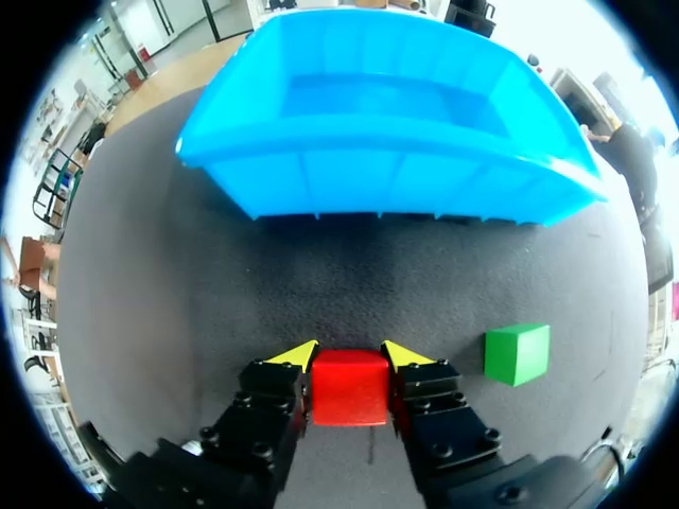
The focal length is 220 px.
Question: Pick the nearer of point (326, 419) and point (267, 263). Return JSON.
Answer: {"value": "point (326, 419)"}

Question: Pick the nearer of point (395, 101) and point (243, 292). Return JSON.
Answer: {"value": "point (243, 292)"}

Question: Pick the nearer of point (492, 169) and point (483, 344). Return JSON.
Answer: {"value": "point (492, 169)"}

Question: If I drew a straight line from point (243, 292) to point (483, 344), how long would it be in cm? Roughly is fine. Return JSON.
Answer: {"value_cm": 14}

